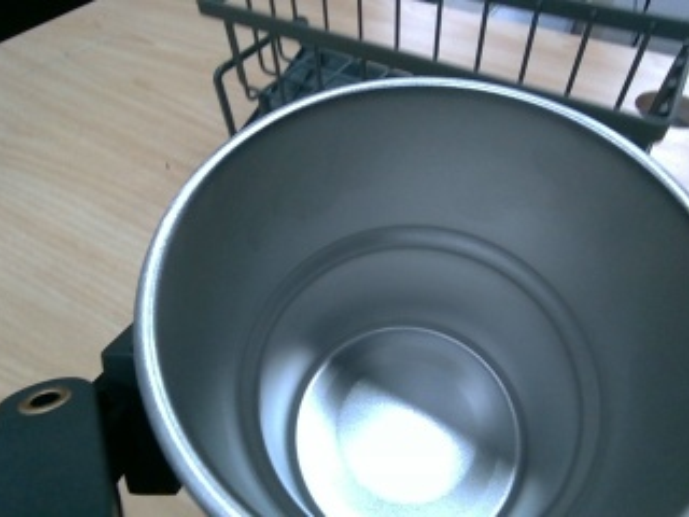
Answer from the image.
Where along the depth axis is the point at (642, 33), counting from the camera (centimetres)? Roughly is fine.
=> 21 cm
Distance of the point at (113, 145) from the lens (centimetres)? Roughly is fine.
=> 34 cm
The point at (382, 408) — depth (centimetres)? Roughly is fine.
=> 10 cm
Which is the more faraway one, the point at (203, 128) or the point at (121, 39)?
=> The point at (121, 39)
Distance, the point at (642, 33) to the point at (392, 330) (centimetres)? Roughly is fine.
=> 21 cm
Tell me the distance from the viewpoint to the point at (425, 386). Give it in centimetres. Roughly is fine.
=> 10 cm
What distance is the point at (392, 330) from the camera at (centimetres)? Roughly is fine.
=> 11 cm
